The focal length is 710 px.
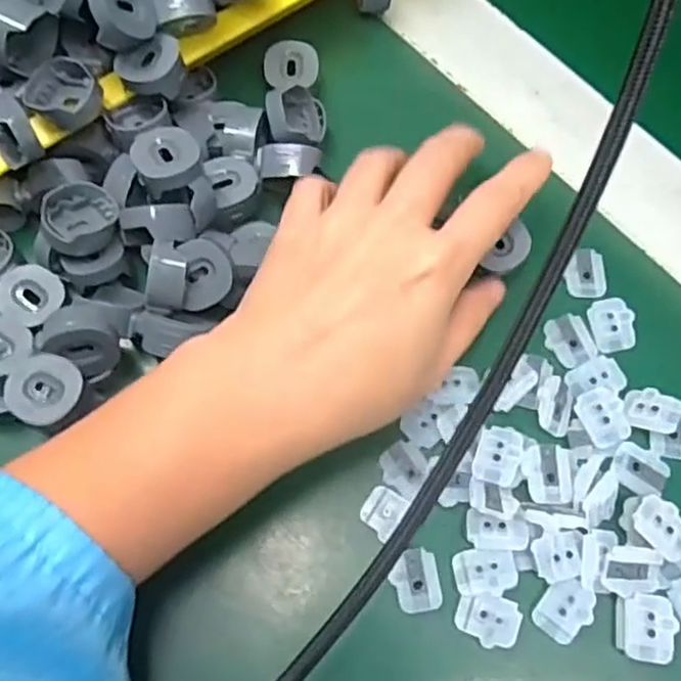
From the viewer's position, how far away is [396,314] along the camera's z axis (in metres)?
0.237

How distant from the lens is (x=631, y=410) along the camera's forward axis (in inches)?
10.75

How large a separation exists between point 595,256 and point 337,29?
0.168m

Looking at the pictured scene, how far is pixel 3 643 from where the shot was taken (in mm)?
191

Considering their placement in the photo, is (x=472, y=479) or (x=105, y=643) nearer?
(x=105, y=643)

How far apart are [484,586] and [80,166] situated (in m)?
0.231

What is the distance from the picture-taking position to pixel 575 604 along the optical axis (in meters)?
0.251

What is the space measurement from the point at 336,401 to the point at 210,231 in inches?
3.96

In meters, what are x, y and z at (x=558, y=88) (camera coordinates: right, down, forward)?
(0.104, -0.120, 0.341)

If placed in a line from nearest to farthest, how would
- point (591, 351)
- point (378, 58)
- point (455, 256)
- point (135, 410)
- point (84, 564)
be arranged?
1. point (84, 564)
2. point (135, 410)
3. point (455, 256)
4. point (591, 351)
5. point (378, 58)

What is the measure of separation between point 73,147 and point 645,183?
0.250 m

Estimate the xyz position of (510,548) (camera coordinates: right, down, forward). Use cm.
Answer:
(6.1, 7.4, 25.5)

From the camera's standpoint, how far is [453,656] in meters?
0.251

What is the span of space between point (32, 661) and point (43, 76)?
21.5 centimetres

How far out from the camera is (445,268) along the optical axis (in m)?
0.247

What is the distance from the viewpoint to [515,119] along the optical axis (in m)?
0.337

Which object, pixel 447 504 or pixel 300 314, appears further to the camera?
pixel 447 504

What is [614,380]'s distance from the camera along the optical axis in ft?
0.924

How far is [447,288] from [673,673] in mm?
154

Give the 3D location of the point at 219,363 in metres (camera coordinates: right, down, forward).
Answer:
(-0.039, 0.007, 0.228)

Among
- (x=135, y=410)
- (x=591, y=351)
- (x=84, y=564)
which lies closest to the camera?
(x=84, y=564)

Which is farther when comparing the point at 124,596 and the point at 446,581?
the point at 446,581

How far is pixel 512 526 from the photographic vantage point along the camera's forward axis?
0.257m
